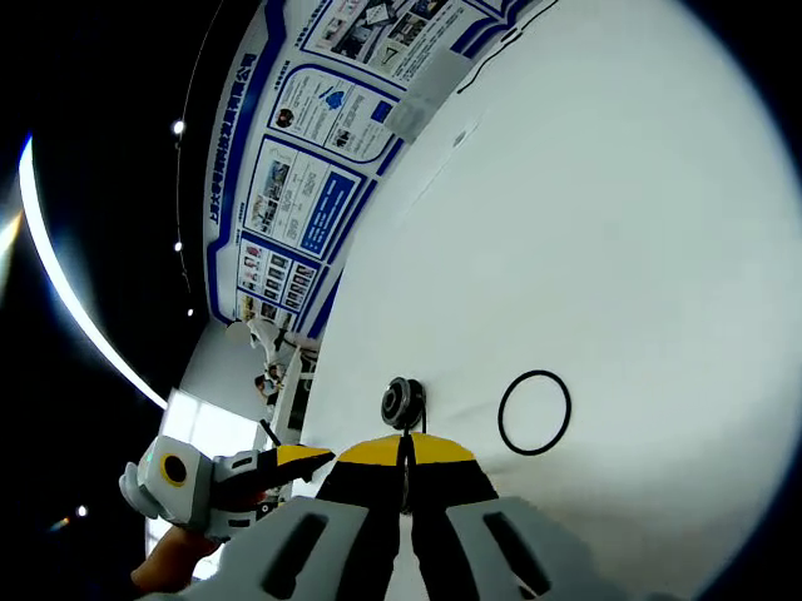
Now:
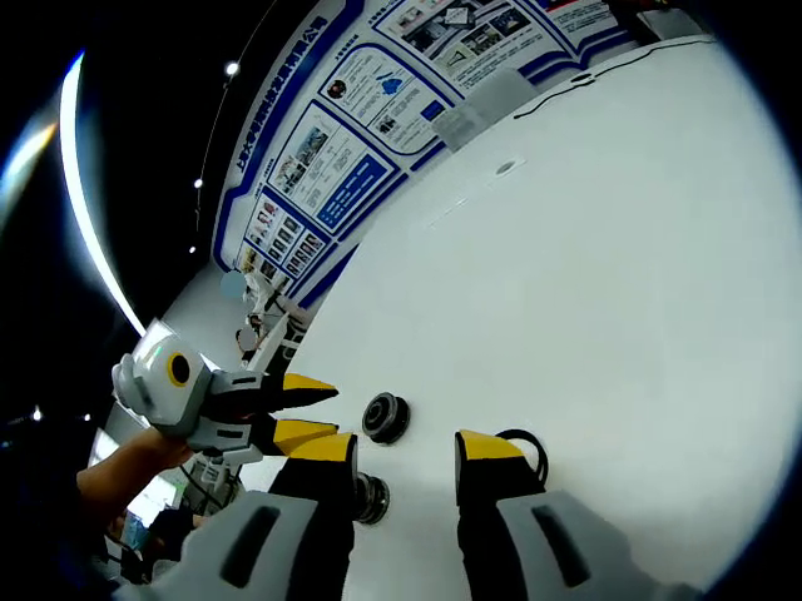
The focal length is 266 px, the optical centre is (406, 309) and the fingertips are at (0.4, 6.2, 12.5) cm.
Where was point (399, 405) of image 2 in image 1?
[411, 386]
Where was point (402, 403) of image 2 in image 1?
[415, 384]
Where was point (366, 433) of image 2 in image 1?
[387, 423]
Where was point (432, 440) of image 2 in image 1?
[452, 408]
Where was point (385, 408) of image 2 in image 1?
[398, 393]
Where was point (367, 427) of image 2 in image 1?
[387, 416]
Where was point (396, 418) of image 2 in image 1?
[411, 399]
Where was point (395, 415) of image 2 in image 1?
[409, 397]
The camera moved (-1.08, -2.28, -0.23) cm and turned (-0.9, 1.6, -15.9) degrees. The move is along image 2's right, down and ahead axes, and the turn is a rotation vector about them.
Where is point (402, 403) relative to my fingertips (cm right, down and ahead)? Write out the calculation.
Match in image 1: (415, 384)
Lens distortion: too large to triangulate
Estimated depth ≈ 21.0 cm
Right of the camera ≈ -0.3 cm
Down from the camera ≈ 7.8 cm
From the fingertips = (right, down, depth) − fingertips = (-0.3, 7.8, 21.0) − (0.4, 6.2, 12.5) = (-0.7, 1.6, 8.5) cm
Between the fingers? no
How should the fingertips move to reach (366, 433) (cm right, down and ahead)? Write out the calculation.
Match in image 1: (387, 423)
Lens distortion: too large to triangulate
Estimated depth ≈ 20.2 cm
Right of the camera ≈ -3.3 cm
Down from the camera ≈ 10.3 cm
From the fingertips = (right, down, depth) − fingertips = (-3.3, 10.3, 20.2) − (0.4, 6.2, 12.5) = (-3.7, 4.1, 7.7) cm
Between the fingers? no
